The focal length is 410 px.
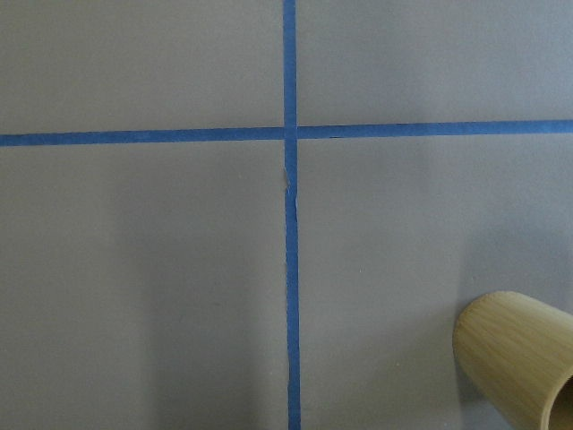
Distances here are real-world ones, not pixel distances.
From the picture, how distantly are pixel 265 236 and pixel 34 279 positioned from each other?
0.650 feet

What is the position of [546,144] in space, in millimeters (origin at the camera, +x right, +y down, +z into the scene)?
(205, -55, 327)

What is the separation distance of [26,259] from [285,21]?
29.1cm

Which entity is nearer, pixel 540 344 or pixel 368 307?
pixel 540 344

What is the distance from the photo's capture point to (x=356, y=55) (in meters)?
0.33

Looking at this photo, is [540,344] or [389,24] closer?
[540,344]

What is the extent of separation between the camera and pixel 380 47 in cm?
33.0

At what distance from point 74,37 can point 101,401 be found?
0.30 meters

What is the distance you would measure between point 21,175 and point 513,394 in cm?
39.8

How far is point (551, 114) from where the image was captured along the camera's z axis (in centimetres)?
32.7

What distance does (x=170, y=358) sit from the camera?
345mm

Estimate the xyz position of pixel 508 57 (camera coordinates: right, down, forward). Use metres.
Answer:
(0.175, -0.123, 0.327)

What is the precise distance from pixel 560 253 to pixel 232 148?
27.6cm

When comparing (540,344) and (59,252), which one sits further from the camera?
(59,252)

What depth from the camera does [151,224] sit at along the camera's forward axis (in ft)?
1.12

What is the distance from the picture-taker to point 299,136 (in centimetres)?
33.5

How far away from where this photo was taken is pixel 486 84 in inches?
12.91

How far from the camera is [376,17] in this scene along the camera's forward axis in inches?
12.98

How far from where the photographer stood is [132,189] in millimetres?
342

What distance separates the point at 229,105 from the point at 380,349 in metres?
0.23

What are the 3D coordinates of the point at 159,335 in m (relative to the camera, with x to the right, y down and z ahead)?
(-0.106, 0.101, 0.345)
